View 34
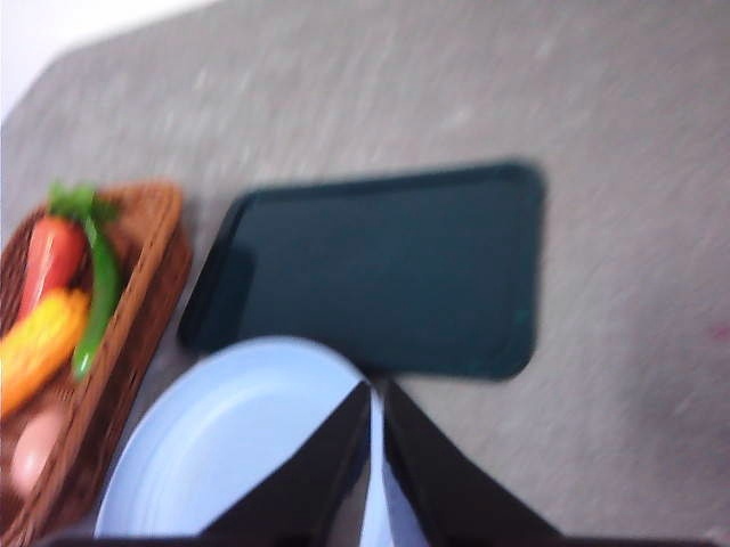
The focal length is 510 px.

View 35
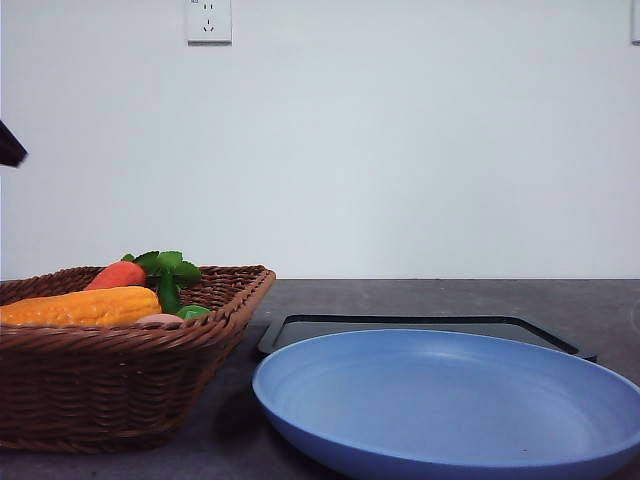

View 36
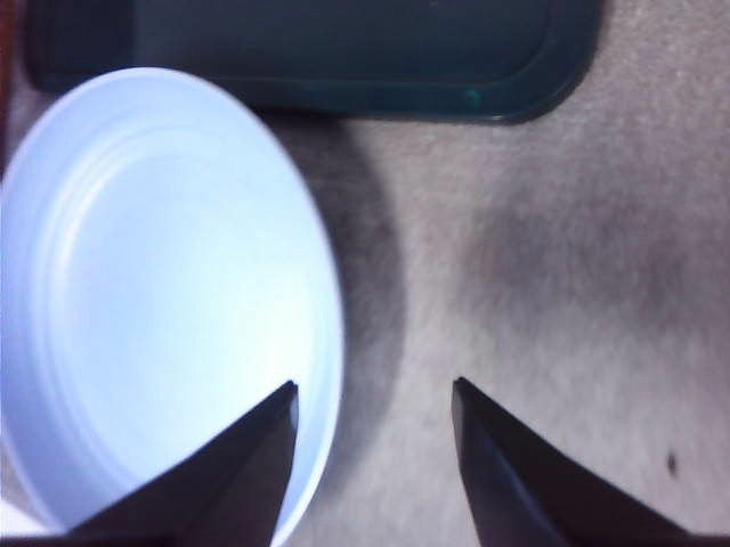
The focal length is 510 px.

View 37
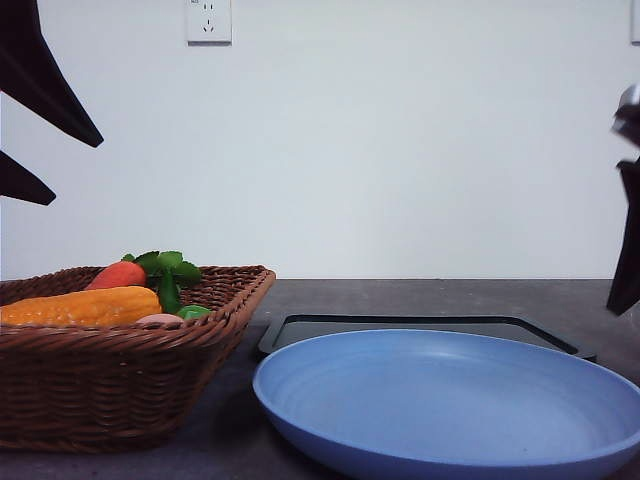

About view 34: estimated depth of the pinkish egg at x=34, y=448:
14 inches
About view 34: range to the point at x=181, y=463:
13 inches
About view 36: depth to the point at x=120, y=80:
8 inches
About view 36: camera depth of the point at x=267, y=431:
4 inches
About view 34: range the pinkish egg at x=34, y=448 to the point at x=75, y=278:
6 inches
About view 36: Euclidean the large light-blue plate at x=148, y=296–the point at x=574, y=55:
7 inches
